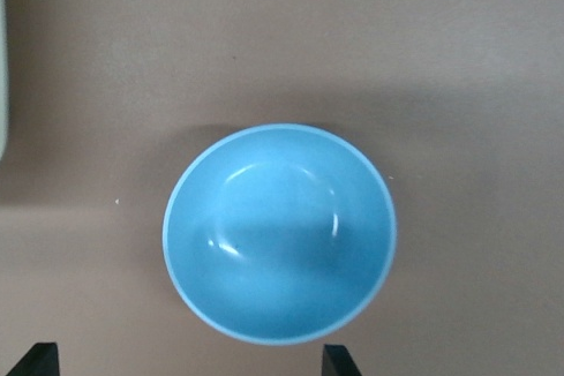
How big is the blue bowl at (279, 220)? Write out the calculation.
Real size ≈ 13.3 cm
Edges: (163, 234), (395, 234)
Apparent size = 395 − 163 = 232 px
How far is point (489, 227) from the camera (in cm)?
30.5
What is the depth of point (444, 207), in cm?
30.2
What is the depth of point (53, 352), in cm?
14.8
